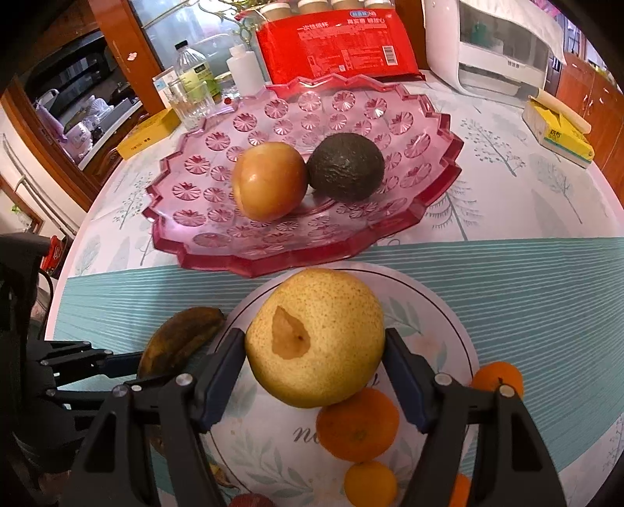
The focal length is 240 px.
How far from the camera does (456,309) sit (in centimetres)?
14.7

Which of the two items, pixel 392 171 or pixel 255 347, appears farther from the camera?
pixel 392 171

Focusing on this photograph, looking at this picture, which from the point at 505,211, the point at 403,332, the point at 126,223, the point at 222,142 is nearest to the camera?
the point at 403,332

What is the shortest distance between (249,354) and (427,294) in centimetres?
12.6

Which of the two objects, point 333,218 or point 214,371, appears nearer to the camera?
point 214,371

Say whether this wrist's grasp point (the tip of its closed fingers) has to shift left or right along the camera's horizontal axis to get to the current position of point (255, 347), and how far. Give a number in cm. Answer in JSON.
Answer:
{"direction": "left", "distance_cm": 2.7}

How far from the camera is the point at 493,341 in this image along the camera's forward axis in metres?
0.129

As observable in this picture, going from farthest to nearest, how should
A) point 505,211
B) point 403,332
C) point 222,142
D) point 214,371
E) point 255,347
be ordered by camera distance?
1. point 222,142
2. point 505,211
3. point 403,332
4. point 255,347
5. point 214,371

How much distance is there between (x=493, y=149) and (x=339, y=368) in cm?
32.2

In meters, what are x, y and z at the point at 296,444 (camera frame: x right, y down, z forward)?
(-0.011, 0.116, 0.126)

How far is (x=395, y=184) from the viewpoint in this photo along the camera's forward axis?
16.9 cm

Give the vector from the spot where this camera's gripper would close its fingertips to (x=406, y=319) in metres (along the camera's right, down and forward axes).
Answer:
(0.063, -0.002, 0.023)

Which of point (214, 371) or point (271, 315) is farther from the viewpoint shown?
point (271, 315)

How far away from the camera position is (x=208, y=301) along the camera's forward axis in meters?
0.188

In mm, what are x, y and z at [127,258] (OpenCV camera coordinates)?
(-241, -13, 241)

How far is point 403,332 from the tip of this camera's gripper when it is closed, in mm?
64

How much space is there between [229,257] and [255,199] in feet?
0.197

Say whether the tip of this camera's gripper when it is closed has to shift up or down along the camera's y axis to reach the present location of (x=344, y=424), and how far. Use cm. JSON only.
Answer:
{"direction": "down", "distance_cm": 4.3}

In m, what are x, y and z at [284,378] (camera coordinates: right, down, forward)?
(-0.012, 0.046, 0.092)

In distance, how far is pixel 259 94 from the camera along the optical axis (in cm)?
24.0

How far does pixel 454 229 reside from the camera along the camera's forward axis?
0.577 feet

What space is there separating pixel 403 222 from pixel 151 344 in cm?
18.7

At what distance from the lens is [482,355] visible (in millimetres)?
128

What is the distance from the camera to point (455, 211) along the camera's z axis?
0.602 ft

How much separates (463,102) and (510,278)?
1.129 ft

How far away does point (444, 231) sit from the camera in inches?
6.97

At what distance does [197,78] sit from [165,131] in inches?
5.56
